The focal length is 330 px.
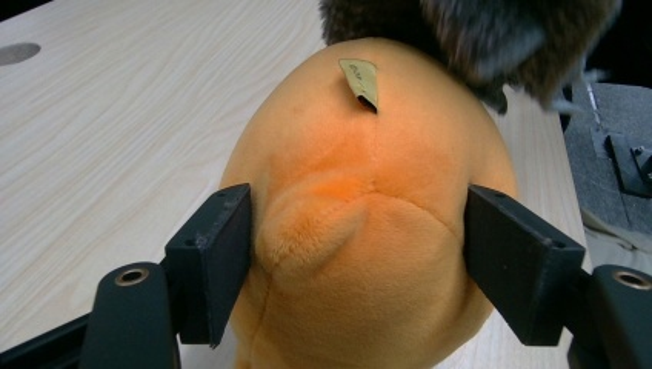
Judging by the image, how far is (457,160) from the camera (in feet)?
0.283

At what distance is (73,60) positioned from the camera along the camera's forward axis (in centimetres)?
33.1

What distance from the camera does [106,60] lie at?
12.99 inches

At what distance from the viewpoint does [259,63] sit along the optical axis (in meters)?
0.322

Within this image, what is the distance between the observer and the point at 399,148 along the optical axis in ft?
0.261

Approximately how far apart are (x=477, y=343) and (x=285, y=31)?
13.61 inches

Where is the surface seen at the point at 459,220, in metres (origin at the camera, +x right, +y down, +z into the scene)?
(0.034, 0.009, 0.085)

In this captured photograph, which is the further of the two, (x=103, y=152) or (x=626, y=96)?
(x=626, y=96)

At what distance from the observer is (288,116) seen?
0.089 m

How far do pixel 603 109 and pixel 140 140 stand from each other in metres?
1.732

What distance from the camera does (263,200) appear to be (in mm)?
87

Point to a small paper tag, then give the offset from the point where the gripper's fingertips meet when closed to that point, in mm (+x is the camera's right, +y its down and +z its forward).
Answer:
(362, 80), offset (0, -34, -28)

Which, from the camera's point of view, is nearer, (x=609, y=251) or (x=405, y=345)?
(x=405, y=345)

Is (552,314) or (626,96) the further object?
(626,96)

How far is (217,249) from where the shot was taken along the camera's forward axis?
69 millimetres

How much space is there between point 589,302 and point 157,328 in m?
0.075

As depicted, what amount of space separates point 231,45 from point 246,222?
0.314m

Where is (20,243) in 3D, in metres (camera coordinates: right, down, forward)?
(-0.175, 0.034, 0.189)
